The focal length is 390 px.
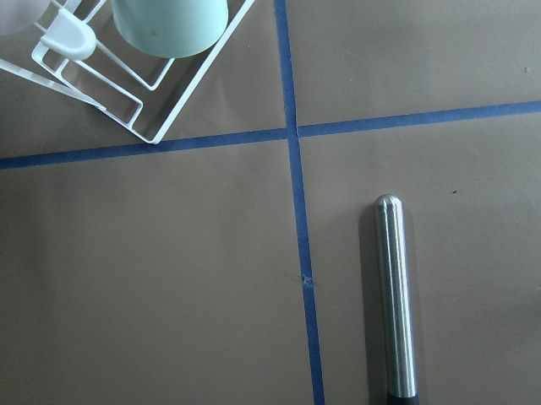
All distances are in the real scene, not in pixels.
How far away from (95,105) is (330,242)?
0.238 m

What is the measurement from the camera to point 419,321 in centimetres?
35.5

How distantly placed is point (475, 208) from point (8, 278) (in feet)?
1.415

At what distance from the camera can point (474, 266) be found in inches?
13.80

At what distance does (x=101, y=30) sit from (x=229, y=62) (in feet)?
0.386

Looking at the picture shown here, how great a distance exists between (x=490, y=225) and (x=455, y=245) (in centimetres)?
3.6

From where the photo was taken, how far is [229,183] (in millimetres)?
355

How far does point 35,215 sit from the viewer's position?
1.188 feet

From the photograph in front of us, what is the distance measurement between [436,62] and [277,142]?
0.155 meters

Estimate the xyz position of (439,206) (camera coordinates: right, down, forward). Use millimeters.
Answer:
(149, 1, 349)

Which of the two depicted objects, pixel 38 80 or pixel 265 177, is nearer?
pixel 38 80

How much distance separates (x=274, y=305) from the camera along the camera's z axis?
0.359m

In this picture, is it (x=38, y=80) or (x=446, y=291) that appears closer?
(x=38, y=80)

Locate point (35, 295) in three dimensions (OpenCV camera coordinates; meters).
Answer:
(-0.219, 0.085, 0.366)

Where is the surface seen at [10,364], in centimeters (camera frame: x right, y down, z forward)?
(-24.7, 15.1, 37.0)

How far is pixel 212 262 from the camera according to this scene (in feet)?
1.178

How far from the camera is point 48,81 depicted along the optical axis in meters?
0.286

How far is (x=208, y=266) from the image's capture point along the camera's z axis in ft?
1.179

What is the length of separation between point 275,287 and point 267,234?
0.159 feet

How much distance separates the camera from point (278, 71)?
0.348m
